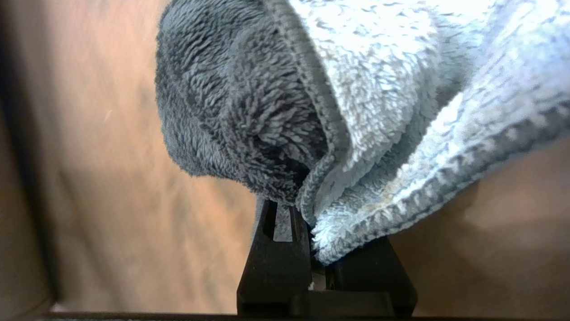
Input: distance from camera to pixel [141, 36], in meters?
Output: 0.185 m or so.
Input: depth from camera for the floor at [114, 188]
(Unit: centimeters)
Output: 23.8 cm, roughly.
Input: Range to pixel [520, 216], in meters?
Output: Pixel [520, 216] sits about 0.127 m away.
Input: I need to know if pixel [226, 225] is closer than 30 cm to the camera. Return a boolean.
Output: True
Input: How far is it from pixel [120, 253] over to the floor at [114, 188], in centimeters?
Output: Looks like 6.7 cm.
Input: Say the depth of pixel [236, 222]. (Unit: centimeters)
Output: The camera is 19.6 cm from pixel [236, 222].
